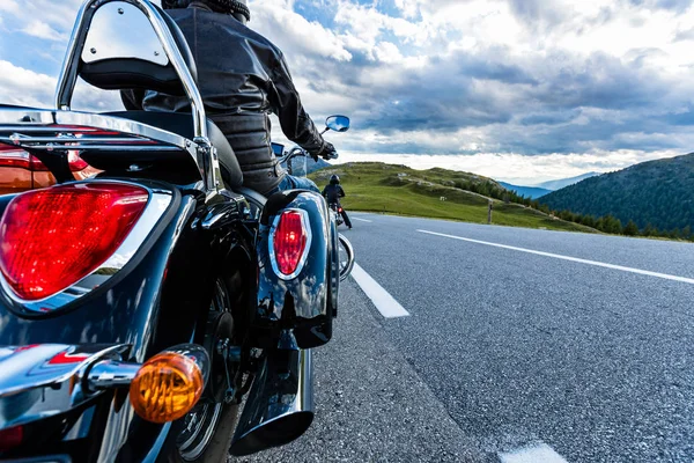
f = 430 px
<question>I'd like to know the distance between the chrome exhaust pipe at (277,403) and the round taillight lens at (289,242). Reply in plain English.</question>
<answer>About 34.6cm, straight-line.</answer>
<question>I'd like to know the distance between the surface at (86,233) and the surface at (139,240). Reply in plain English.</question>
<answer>About 9.0cm, straight-line.</answer>
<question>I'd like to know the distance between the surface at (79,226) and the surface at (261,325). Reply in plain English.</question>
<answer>About 41.0cm, straight-line.</answer>
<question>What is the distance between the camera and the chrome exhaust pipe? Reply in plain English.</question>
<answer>89.1cm, roughly.</answer>
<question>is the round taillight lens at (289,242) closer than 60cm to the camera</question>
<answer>no</answer>
